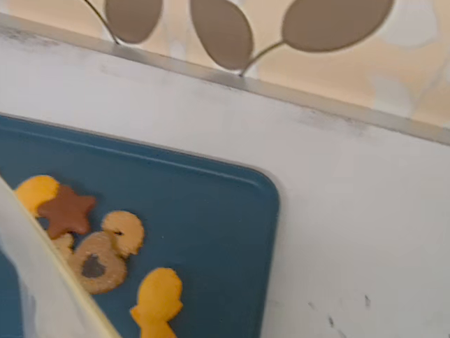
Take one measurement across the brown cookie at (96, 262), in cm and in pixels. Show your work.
Real span ≈ 4.9 cm
Edge pixels: (84, 238), (110, 290)
Span in the image = √((110 - 84)² + (290 - 238)²) = 58 px
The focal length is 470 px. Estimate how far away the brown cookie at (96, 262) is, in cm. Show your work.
Distance from the camera = focal length × real span / span in the image = 470 × 4.9 / 58 = 39.7 cm
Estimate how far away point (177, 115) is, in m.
0.51
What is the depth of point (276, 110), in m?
0.51
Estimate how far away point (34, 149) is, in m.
0.48
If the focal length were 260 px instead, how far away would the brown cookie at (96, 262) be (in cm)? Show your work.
Distance from the camera = focal length × real span / span in the image = 260 × 4.9 / 58 = 22.0 cm
